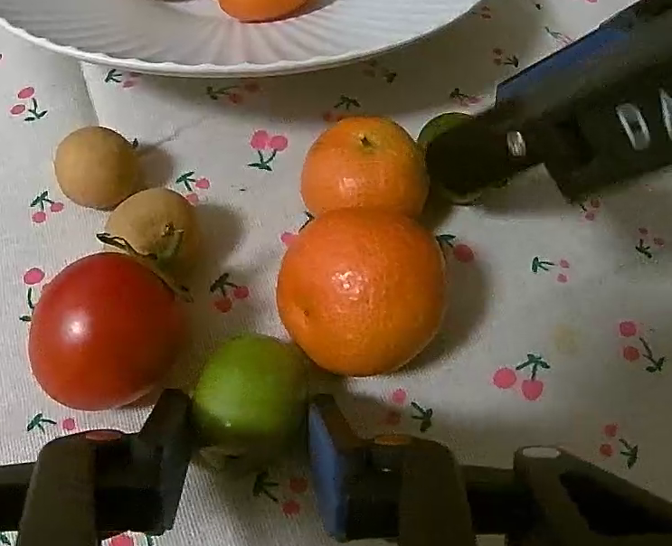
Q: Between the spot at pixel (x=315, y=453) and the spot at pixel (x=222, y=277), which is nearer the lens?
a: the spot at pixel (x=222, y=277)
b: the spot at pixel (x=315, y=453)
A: b: the spot at pixel (x=315, y=453)
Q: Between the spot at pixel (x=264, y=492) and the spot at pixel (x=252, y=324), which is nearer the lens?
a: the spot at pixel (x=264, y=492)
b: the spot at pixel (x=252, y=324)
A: a: the spot at pixel (x=264, y=492)
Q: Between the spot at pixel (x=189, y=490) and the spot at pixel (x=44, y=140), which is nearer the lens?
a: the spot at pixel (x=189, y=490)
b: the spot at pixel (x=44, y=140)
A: a: the spot at pixel (x=189, y=490)
